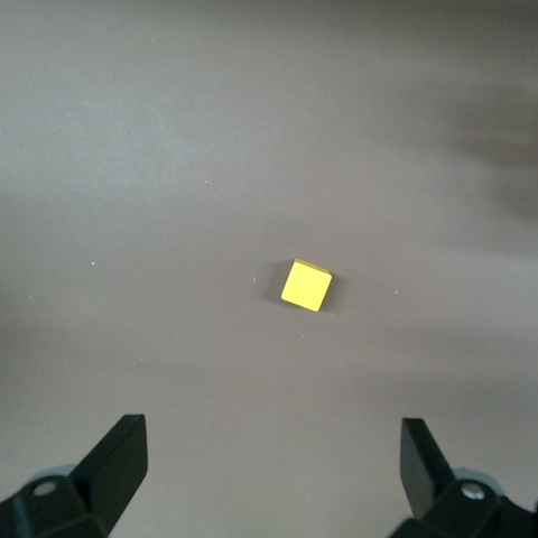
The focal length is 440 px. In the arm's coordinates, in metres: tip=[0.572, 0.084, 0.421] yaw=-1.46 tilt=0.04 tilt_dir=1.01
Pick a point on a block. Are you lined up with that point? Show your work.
Block: pixel (307, 285)
Spot straight below the gripper: (304, 290)
Gap right in the image ~ 0.004 m
Gap up in the image ~ 0.007 m
Image right, in the arm's axes = (cos(yaw), sin(yaw)) = (cos(-1.46), sin(-1.46)) = (0.111, -0.994)
Image up, in the arm's axes = (-sin(yaw), cos(yaw)) = (0.994, 0.111)
Move = gap right * image right + gap up * image up = 0.004 * (0.111, -0.994) + 0.007 * (0.994, 0.111) = (0.007, -0.003) m
New position = tip + move = (0.572, 0.084) + (0.007, -0.003) = (0.579, 0.081) m
Length of the move = sqrt(0.007**2 + (-0.003)**2) = 0.008 m
Lined up (within 0.02 m)? 0.008 < 0.02, so yes
